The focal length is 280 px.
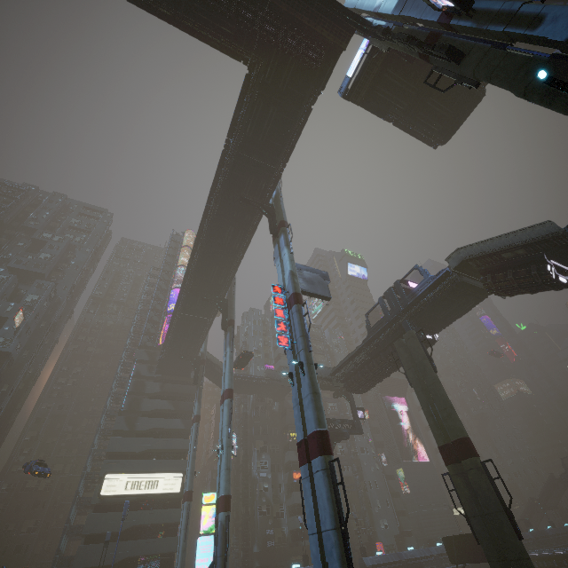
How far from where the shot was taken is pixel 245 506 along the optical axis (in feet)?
146

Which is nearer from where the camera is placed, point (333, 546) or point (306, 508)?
point (333, 546)

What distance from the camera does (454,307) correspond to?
24.8 metres

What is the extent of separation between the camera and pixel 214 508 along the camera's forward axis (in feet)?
75.4

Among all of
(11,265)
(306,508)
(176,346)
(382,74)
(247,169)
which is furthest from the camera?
(11,265)

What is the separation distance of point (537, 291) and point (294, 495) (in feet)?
149

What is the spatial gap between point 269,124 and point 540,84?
19.7 m

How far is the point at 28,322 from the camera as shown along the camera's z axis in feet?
156

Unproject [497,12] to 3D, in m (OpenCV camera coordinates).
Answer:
(7.33, -9.31, 9.75)

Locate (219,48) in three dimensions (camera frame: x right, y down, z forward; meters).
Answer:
(-4.68, -17.15, 20.67)

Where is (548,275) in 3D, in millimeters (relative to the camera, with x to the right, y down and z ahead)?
(16487, -526, 17734)

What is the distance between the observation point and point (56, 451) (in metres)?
59.2

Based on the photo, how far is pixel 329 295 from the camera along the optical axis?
78.2 ft

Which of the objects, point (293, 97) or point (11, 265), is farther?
point (11, 265)

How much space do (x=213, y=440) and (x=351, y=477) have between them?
32494 mm

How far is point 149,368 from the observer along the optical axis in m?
51.4

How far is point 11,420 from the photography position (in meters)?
45.5

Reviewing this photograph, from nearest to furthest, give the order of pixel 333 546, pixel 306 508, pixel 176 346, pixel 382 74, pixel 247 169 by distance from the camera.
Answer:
pixel 333 546 → pixel 306 508 → pixel 382 74 → pixel 247 169 → pixel 176 346

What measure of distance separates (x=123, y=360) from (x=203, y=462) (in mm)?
38724

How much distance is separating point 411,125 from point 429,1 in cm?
1494

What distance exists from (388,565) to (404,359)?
33622mm

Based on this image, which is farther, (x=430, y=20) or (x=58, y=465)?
(x=58, y=465)

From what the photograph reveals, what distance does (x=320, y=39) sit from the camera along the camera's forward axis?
66.3 feet
